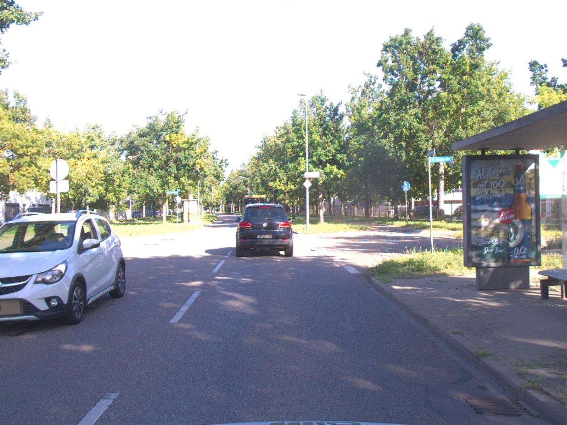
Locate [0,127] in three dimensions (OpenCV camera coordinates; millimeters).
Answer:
(-17986, -5137, 36345)

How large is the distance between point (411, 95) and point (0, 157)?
87.6ft

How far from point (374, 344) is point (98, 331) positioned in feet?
11.8

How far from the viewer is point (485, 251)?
9.95 meters

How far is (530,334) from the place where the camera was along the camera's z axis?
6.75m

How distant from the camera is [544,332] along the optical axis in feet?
22.4

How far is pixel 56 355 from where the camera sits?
20.8 ft

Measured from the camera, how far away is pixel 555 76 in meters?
20.7

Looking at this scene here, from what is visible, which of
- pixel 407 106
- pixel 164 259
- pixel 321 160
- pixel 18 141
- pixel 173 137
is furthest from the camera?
pixel 173 137

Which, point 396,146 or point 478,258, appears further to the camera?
point 396,146

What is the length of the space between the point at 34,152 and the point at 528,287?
35112 millimetres

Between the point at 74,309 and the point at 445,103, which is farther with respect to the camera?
the point at 445,103

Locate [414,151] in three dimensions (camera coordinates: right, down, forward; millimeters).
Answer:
(8919, -3922, 38772)

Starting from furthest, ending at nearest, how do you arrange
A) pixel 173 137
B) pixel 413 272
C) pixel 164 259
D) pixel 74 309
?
pixel 173 137, pixel 164 259, pixel 413 272, pixel 74 309

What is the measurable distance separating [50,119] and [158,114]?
10059mm

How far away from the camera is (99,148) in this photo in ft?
219

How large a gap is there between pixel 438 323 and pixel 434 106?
32.8 meters

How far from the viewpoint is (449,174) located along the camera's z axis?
158 feet

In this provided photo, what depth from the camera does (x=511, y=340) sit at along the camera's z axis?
6573mm

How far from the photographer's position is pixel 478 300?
9017 millimetres

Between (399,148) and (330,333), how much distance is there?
3225 centimetres

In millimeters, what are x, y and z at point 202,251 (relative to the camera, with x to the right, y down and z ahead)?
(-3016, 1379, 21289)

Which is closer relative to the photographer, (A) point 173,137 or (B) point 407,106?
(B) point 407,106
